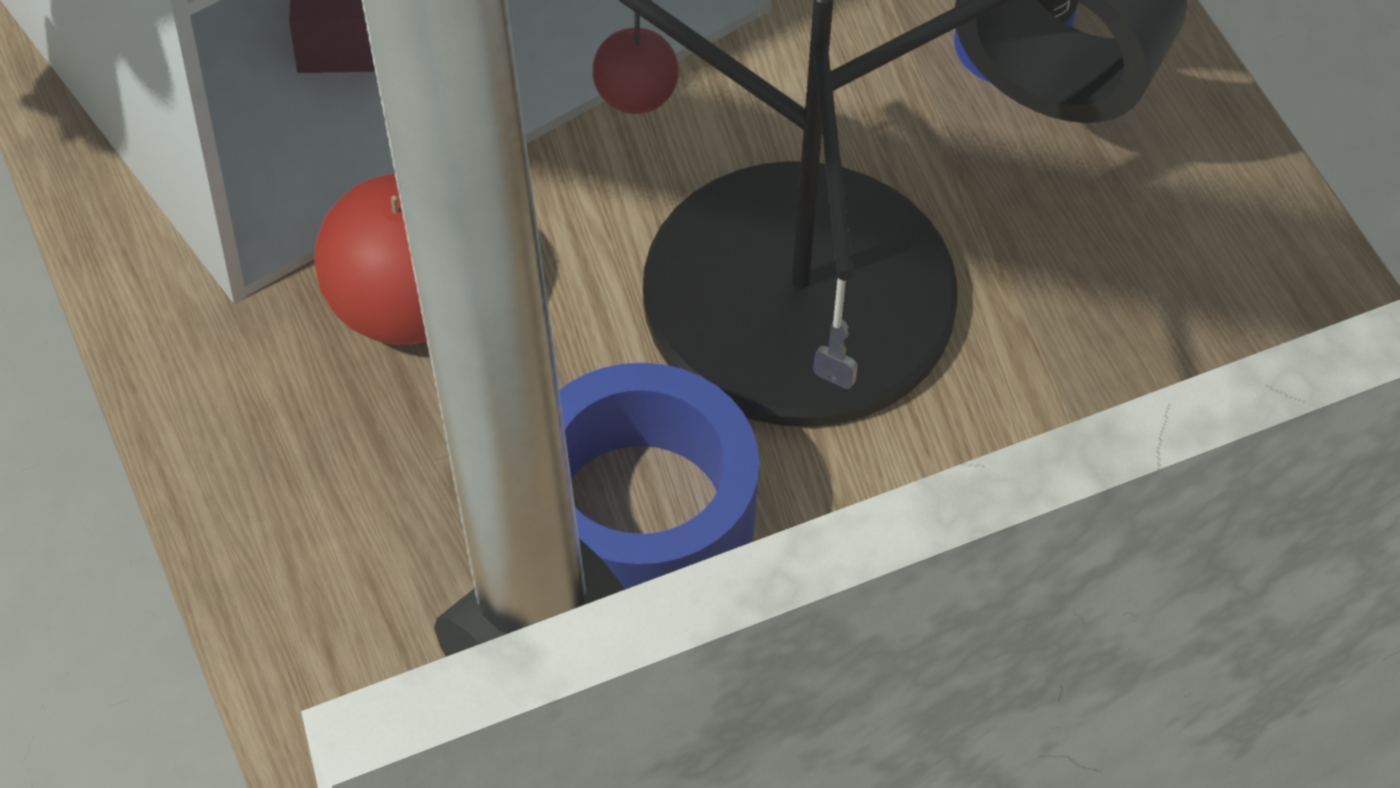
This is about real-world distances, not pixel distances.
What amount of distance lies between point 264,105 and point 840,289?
405 millimetres

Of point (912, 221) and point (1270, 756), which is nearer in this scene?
point (1270, 756)

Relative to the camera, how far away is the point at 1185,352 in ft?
4.468

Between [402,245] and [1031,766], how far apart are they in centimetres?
58.2

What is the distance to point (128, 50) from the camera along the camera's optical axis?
1.290 metres

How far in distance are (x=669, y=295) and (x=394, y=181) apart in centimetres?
14.3

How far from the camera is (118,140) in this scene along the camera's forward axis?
140.2 cm

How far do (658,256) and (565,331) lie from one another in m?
0.059

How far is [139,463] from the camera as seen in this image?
1.317m

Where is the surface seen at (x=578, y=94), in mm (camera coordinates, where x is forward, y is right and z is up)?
(1434, -62, 153)

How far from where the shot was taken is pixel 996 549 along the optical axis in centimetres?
67.0

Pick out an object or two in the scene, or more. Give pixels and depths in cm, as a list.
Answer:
- ball (635, 71): 127.6 cm

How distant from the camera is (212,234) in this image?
133.2 centimetres

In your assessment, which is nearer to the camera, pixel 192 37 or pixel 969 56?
pixel 192 37

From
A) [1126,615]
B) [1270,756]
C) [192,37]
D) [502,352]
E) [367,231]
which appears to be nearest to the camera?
[1126,615]

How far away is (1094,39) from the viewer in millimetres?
1383

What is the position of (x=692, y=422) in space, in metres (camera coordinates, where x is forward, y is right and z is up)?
(1.294, -0.003, -0.013)

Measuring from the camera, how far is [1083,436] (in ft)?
2.223
